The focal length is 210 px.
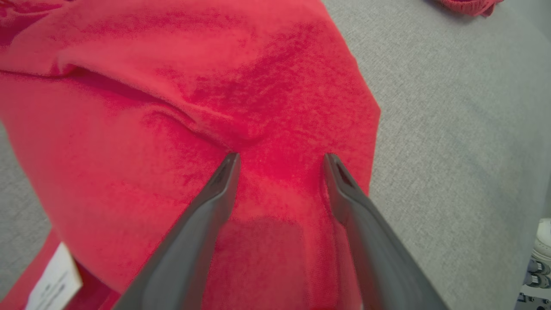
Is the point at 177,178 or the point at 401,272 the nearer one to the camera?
the point at 401,272

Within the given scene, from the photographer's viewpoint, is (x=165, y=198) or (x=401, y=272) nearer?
(x=401, y=272)

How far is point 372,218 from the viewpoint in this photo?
73 mm

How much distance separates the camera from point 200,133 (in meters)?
0.114

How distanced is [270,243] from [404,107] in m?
0.139

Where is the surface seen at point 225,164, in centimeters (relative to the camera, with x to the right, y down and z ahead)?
(-2.4, 0.7, 9.8)

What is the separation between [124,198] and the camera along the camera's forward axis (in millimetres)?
99

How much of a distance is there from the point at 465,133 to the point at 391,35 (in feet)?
0.336

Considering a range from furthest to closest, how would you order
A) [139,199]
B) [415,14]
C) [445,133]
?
[415,14], [445,133], [139,199]

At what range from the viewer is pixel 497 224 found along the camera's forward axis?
0.462 feet

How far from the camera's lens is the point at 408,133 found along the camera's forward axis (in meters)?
0.151

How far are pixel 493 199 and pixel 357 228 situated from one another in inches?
5.91

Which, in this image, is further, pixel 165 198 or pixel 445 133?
pixel 445 133

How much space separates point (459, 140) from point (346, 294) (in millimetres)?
143

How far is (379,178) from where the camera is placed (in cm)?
13.4

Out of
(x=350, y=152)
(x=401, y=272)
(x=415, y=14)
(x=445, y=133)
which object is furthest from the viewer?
(x=415, y=14)

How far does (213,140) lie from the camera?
4.55 inches

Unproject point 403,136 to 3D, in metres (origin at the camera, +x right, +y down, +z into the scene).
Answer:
(0.091, -0.009, 0.149)

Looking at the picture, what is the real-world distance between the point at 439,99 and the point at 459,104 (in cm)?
2.0

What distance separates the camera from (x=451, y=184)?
14.4 cm

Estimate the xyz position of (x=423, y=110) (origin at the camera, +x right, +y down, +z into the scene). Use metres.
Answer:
(0.114, -0.030, 0.161)

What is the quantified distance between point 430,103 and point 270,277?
0.564 ft

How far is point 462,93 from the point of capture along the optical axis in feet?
0.580
